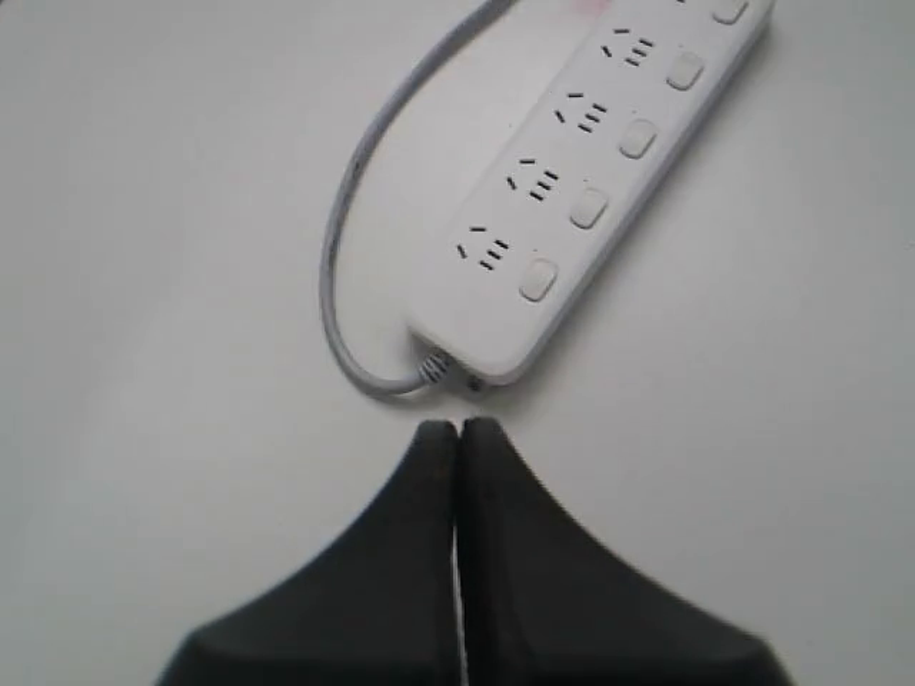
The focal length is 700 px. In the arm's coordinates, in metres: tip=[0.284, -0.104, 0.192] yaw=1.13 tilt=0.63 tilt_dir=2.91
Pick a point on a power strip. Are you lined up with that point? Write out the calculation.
Power strip: pixel (558, 199)
Spot straight below the gripper: (527, 497)
Gap right in the picture ≈ 0.018 m
Gap up in the picture ≈ 0.137 m
Picture right, in the arm's axes = (cos(yaw), sin(yaw)) = (cos(1.13), sin(1.13)) = (0.427, 0.904)
Picture up, in the arm's axes = (-sin(yaw), cos(yaw)) = (-0.904, 0.427)
Move = gap right × picture right + gap up × picture up = 0.018 × (0.427, 0.904) + 0.137 × (-0.904, 0.427) = (-0.116, 0.075) m
New position = tip + move = (0.284, -0.104) + (-0.116, 0.075) = (0.168, -0.029) m
Distance to move = √((-0.116)² + 0.075²) = 0.138 m
Lined up (within 0.02 m)? 0.138 ≥ 0.02, so no
